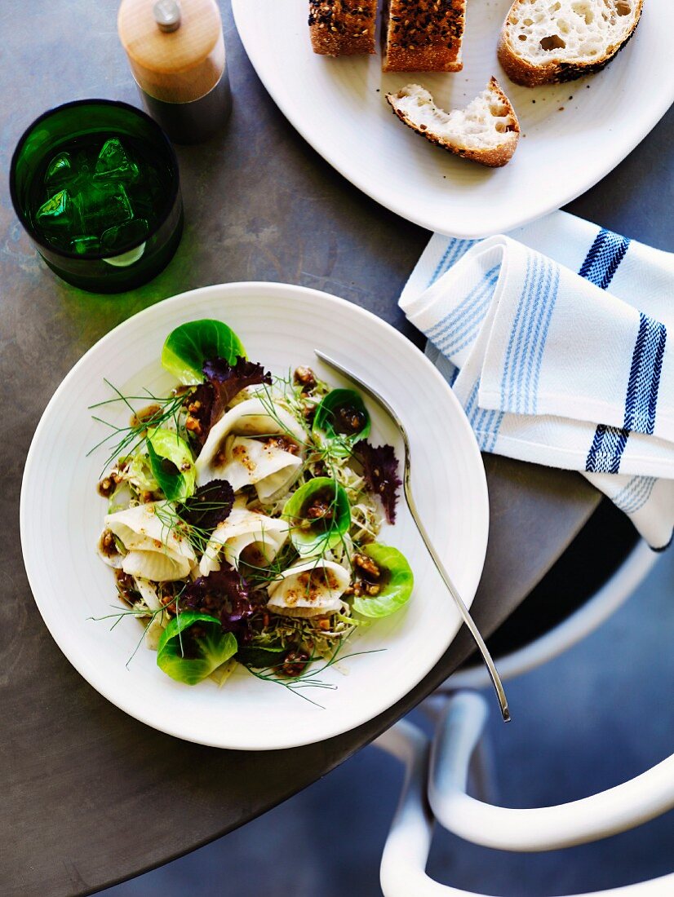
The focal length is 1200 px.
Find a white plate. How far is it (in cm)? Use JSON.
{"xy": [82, 517], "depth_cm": 66.6}
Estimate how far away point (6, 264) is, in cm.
70.6
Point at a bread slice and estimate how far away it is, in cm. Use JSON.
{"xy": [463, 125], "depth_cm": 70.2}
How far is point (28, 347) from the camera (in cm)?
70.1
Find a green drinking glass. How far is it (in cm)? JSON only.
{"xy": [98, 193], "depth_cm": 66.6}
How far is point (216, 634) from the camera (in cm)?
63.2
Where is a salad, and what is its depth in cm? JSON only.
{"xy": [247, 516], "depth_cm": 64.3}
